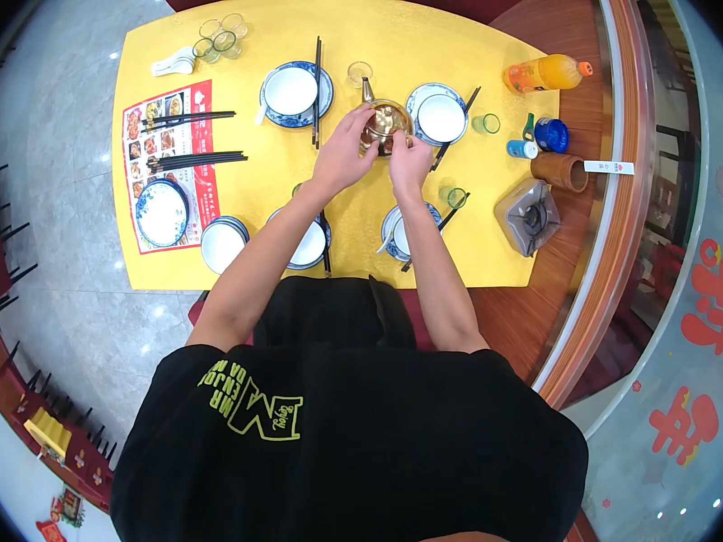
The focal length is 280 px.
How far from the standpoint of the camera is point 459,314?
1.331 feet

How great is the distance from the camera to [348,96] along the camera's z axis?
1.784 feet

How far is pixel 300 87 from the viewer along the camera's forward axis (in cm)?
47.9

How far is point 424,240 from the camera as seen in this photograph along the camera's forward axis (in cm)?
42.5

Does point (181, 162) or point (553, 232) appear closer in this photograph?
point (181, 162)

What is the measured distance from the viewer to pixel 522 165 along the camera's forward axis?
0.659 metres

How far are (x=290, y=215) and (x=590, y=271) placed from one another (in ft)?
2.477

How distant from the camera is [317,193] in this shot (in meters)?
0.404

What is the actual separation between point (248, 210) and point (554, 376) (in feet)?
3.297

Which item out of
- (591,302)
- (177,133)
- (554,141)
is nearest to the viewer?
(177,133)

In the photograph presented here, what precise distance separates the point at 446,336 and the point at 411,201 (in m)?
0.218

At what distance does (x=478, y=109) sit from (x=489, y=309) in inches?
31.81

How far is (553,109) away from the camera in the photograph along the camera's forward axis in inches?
23.58

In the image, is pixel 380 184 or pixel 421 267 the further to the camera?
pixel 380 184

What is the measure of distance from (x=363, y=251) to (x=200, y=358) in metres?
0.512

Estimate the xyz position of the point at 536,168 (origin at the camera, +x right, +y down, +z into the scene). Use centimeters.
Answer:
(50.2, -30.0, 64.5)

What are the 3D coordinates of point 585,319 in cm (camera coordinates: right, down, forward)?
(62.5, 13.1, 57.9)

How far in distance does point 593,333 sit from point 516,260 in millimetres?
350

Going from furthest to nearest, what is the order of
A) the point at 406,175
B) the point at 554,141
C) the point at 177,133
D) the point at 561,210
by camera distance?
1. the point at 561,210
2. the point at 554,141
3. the point at 177,133
4. the point at 406,175

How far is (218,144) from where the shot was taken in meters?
0.540

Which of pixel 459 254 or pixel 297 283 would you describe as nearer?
pixel 297 283

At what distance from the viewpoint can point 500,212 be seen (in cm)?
70.7

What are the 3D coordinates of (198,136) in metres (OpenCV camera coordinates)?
(-0.387, -0.324, 0.521)
